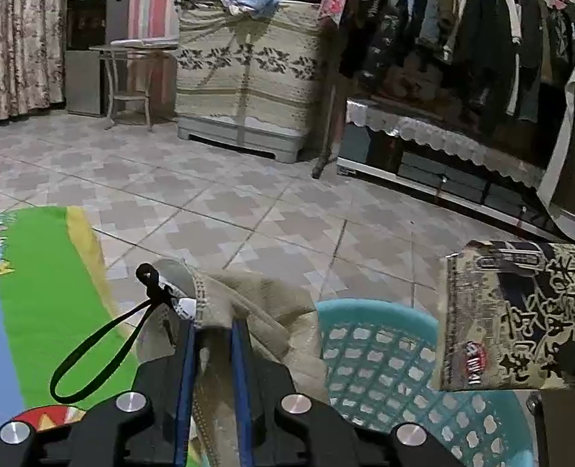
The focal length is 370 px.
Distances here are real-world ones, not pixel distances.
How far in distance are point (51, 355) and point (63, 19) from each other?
9.668 ft

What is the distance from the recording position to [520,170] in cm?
170.5

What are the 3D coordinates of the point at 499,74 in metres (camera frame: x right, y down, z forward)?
(1.018, -0.713, 1.423)

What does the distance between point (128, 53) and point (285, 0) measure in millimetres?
1141

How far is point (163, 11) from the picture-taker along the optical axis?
7.238ft

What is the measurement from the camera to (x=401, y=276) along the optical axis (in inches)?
50.80

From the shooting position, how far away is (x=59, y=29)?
212.4 cm

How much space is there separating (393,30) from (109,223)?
1.456m

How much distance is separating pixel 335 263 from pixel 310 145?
1.053m

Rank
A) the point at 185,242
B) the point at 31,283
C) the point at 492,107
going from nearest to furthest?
the point at 31,283 < the point at 185,242 < the point at 492,107

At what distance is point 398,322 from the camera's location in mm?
320

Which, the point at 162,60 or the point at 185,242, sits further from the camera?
the point at 162,60

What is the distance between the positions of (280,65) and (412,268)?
1160 millimetres

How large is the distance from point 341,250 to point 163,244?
0.633m

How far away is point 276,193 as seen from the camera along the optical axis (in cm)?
167.6

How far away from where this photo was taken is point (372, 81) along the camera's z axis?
5.335 feet

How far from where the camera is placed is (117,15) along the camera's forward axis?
2130 millimetres

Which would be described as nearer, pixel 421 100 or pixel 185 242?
pixel 185 242

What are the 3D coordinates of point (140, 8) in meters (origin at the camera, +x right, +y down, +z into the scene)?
(-0.985, -1.658, 2.222)

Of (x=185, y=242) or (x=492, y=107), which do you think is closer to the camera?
(x=185, y=242)

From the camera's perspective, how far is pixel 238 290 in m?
0.140

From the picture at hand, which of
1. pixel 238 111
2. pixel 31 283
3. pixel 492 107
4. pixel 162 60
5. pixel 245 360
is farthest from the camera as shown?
pixel 162 60

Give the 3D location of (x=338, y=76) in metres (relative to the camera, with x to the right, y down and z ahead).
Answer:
(0.313, -0.875, 1.974)
